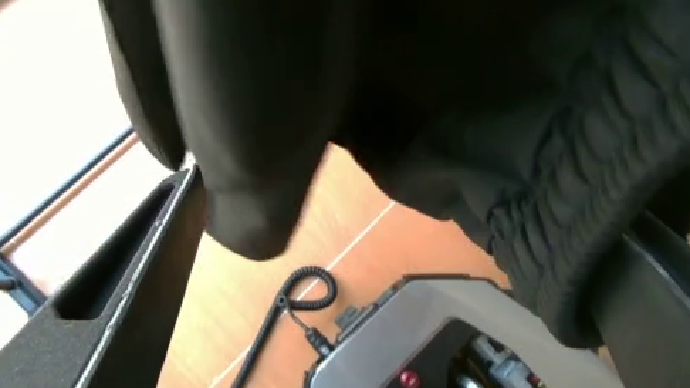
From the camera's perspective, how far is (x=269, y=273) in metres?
1.047

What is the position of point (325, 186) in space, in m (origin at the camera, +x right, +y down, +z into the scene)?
(-0.044, -0.016, 1.088)

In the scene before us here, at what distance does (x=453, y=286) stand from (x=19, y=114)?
108.4 cm

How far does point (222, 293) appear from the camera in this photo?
40.66 inches

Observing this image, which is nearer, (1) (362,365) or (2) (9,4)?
(1) (362,365)

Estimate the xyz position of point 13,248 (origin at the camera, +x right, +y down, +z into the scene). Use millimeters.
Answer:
(-763, 125, 1057)

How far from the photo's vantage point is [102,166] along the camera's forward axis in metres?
1.115

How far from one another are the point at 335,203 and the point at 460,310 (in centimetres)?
39.5

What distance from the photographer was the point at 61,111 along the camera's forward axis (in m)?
1.126

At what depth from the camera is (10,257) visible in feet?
3.445

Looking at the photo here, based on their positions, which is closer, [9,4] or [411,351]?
[411,351]

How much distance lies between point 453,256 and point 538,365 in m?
0.317

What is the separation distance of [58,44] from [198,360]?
84.8cm

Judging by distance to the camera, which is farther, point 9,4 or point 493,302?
point 9,4

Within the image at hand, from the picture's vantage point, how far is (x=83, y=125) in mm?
1126

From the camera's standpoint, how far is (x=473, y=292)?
0.837 m

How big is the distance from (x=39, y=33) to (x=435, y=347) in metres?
1.190

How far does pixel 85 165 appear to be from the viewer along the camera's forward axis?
110.9cm

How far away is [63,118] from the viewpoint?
1123mm

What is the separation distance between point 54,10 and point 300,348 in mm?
1036

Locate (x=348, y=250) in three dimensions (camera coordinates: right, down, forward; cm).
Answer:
(0.9, 13.2, 107.1)
